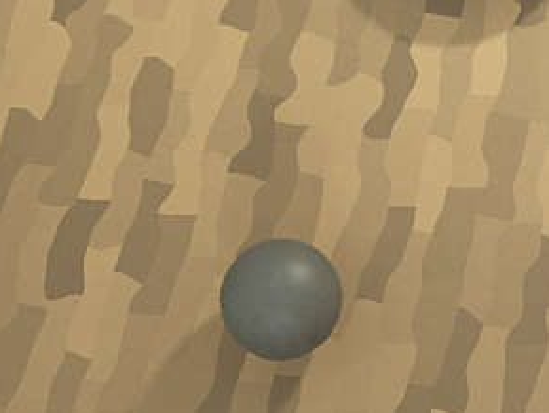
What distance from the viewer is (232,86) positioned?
0.83 meters

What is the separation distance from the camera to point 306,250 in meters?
0.74

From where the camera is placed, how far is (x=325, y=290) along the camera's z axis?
72.7 cm

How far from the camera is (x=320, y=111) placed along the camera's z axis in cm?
81.5

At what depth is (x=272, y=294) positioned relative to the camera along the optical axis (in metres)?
0.72
